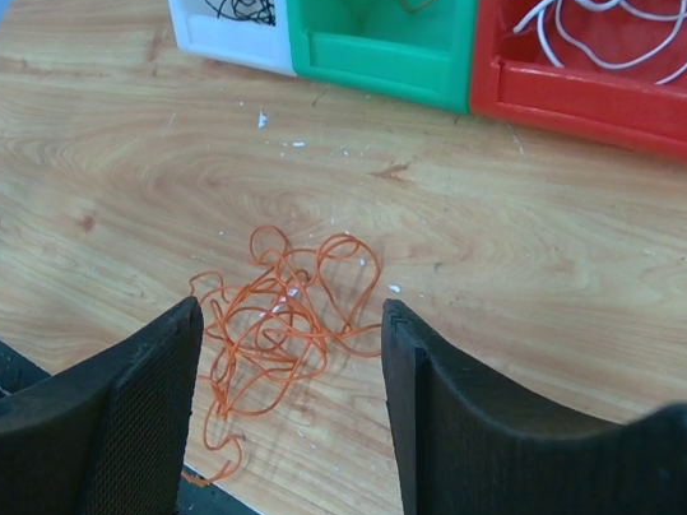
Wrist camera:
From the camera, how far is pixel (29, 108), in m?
Depth: 0.540 m.
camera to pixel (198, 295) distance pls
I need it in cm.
About 36.0 cm from the camera.
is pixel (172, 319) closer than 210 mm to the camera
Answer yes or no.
Yes
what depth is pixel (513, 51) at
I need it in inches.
Depth: 10.4 in.
